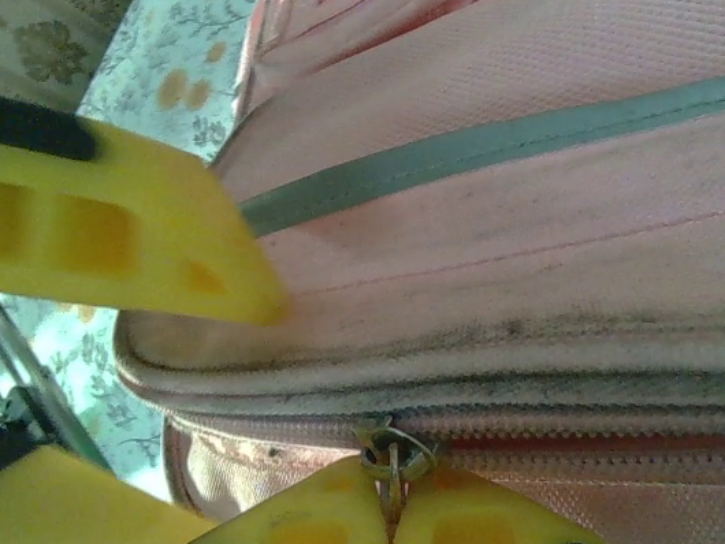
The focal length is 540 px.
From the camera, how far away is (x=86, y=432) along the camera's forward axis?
42.2 cm

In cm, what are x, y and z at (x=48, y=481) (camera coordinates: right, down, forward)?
(-6.5, 4.4, 11.1)

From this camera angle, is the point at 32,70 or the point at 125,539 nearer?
the point at 125,539

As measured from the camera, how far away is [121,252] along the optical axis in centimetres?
7.8

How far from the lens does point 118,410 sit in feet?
1.33

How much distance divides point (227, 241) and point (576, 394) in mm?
58

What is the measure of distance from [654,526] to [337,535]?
0.176 ft

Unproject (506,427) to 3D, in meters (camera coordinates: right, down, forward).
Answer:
(0.022, 0.024, 0.082)

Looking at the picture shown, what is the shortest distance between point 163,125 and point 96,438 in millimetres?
263

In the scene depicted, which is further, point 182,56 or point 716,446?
point 182,56

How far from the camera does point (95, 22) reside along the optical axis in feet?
1.97

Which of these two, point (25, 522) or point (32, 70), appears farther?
point (32, 70)

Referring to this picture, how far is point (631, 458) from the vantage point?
0.260 ft

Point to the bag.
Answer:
[598,160]

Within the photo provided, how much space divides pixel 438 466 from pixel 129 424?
0.37 meters

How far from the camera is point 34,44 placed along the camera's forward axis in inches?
22.46

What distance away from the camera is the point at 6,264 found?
0.242 feet

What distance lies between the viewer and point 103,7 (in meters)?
0.60
